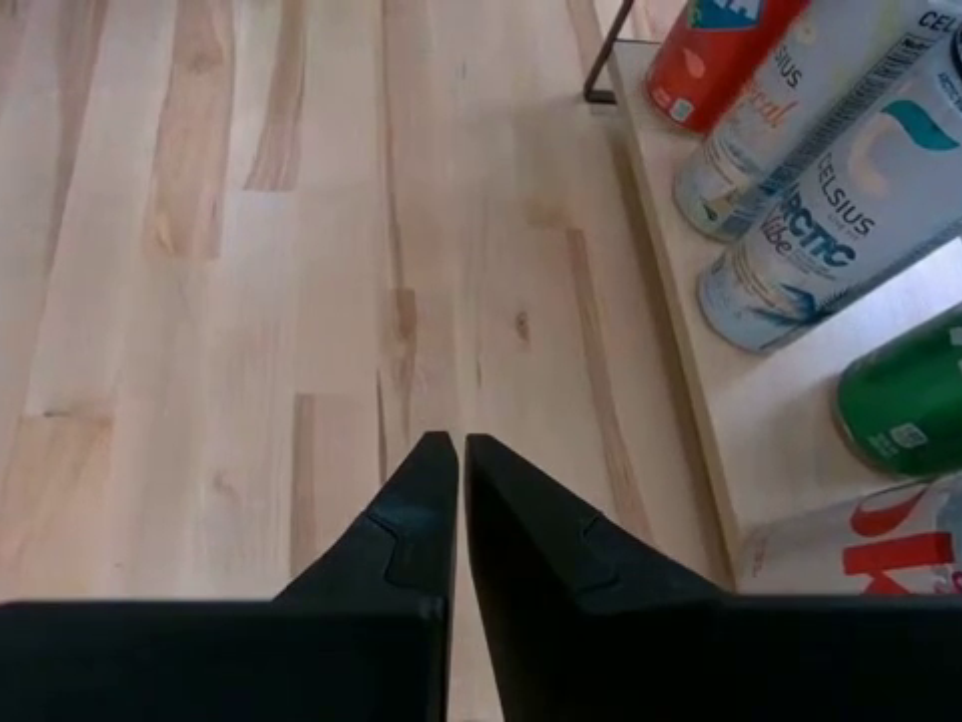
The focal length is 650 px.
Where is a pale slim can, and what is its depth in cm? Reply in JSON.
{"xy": [852, 43], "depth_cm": 25.1}
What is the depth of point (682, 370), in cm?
37.7
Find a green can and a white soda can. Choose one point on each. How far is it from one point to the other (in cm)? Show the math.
Green can: at (946, 398), depth ≈ 26.3 cm
White soda can: at (946, 151), depth ≈ 20.9 cm
Difference in the image plane ≈ 9.5 cm
Depth difference = 26.3 - 20.9 = 5.4 cm
Straight-line distance = √(difference in the image plane² + depth difference²) = √(9.5² + 5.4²) = 10.9 cm
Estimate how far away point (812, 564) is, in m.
0.235
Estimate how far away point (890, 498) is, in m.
0.217
